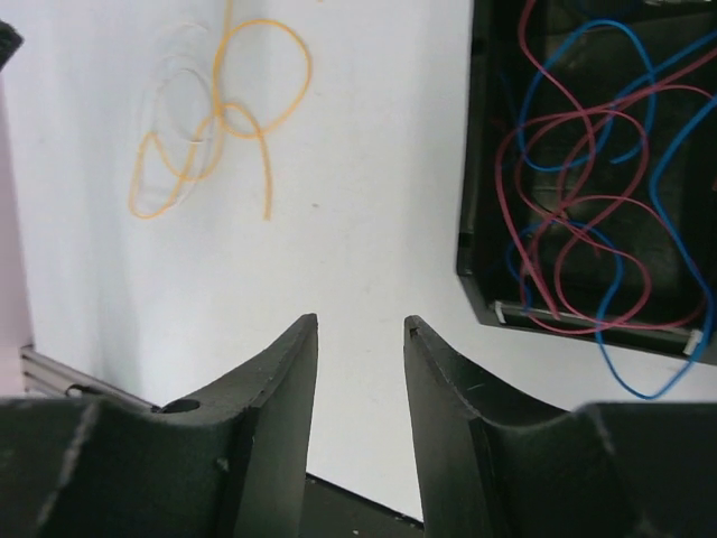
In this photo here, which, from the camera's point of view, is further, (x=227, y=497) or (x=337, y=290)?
(x=337, y=290)

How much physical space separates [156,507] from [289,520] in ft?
0.200

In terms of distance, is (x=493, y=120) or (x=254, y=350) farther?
(x=254, y=350)

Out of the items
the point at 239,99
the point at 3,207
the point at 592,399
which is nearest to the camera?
the point at 592,399

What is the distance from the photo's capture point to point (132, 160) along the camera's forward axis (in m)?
0.485

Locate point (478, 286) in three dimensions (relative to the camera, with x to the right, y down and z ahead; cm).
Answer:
(5.9, 0.7, 22.5)

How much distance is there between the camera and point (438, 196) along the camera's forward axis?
300 millimetres

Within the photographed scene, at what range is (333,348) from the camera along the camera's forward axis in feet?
1.214

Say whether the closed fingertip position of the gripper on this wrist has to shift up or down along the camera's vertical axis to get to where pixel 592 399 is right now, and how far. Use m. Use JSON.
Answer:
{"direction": "down", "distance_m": 0.062}

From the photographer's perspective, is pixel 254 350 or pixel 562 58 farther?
pixel 254 350

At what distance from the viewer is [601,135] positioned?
9.51 inches

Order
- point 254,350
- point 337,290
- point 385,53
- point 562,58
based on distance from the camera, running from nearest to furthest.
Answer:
point 562,58, point 385,53, point 337,290, point 254,350

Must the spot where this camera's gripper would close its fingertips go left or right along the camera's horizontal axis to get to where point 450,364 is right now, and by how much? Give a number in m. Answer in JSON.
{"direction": "right", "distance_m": 0.021}

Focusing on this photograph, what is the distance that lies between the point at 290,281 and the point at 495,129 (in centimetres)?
22.6

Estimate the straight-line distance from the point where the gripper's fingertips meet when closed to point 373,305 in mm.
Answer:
193

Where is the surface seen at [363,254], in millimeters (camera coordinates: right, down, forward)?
(0, -13, 340)

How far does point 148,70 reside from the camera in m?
0.448

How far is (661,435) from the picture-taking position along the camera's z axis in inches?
1.27

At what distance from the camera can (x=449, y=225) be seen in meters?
0.299

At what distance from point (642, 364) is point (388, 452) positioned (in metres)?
0.199

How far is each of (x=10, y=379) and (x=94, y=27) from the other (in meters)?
0.579

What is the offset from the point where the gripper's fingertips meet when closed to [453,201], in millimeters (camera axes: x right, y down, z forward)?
(62, -64, 146)

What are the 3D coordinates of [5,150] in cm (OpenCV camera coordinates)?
(-54.3, -18.3, 65.6)

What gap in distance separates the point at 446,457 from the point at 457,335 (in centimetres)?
24.1

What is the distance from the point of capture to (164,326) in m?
0.498

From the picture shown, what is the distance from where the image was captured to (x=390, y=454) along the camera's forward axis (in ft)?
1.162

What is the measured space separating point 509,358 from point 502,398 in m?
0.227
